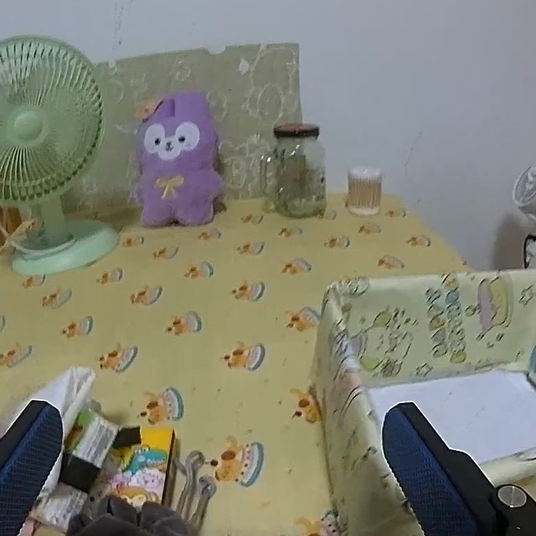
Viewing this image upside down (turned, not mirrored), which side of the purple plush rabbit is the green desk fan on, left or right?
=> right
From the viewpoint of someone looking back toward the camera, is the green desk fan left of the purple plush rabbit?
=> no
If someone denied that the green desk fan is nearer the camera than the purple plush rabbit, would they be right or wrong?
=> wrong
If the green desk fan were moved to exactly where the purple plush rabbit is, would it look bigger in the photo?
=> no
